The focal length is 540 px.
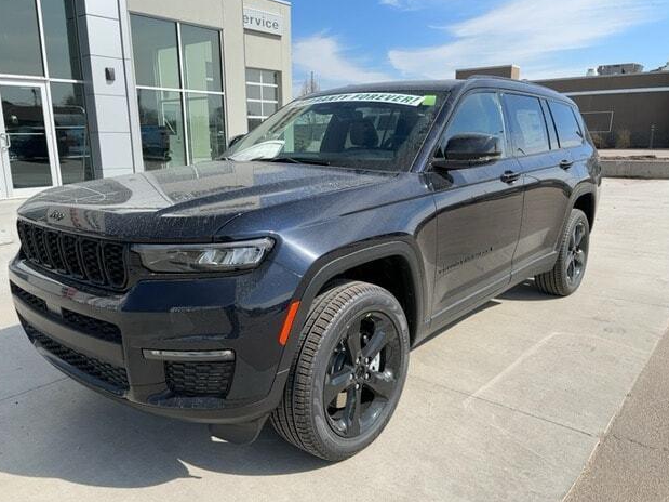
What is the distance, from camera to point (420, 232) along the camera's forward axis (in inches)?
113

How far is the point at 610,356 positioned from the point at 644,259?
367 centimetres

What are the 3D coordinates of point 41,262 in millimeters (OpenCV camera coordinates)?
(-1457, 57, 2719)

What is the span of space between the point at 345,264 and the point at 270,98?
15.6m

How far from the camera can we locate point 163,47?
13.5 m

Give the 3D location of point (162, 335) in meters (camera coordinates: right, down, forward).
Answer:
(-0.65, 0.32, 2.07)

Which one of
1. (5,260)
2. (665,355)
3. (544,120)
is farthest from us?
(5,260)

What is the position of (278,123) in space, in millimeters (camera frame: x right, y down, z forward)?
(-413, -934, 4009)

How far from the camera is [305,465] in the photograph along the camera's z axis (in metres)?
2.61

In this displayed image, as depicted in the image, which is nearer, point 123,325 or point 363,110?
point 123,325

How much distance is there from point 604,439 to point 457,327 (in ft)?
5.51

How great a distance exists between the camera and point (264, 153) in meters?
3.67

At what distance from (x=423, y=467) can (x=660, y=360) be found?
2212 mm

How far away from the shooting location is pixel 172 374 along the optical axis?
7.03ft

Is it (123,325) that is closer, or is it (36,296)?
(123,325)

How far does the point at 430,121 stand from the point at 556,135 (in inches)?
81.7

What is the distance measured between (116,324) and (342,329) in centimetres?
93

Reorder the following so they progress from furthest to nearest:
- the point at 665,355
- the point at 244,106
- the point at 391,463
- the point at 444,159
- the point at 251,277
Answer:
1. the point at 244,106
2. the point at 665,355
3. the point at 444,159
4. the point at 391,463
5. the point at 251,277

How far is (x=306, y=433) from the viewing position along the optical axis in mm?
2370

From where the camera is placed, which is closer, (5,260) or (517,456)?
(517,456)

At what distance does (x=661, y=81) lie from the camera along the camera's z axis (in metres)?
37.9

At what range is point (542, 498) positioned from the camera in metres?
2.37

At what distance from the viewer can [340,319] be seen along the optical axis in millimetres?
2370
